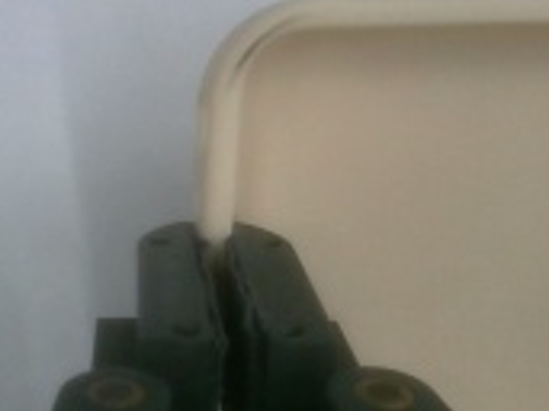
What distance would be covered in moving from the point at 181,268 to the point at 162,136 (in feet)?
0.187

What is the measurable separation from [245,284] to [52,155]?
66mm

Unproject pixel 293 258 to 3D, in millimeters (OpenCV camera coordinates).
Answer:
(2, 7, 97)

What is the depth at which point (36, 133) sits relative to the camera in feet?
0.448

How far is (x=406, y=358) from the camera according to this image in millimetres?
146

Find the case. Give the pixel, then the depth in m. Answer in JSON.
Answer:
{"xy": [524, 216], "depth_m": 0.146}

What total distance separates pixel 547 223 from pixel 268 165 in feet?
0.190

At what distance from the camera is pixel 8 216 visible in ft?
0.443

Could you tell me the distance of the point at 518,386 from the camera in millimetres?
154

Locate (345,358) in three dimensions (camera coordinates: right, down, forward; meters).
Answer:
(0.007, 0.017, 0.079)

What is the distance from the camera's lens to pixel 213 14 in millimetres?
147

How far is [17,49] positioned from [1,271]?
0.045 metres

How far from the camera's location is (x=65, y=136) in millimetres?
138

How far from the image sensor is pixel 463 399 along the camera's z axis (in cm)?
15.2

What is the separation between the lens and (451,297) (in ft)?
0.477
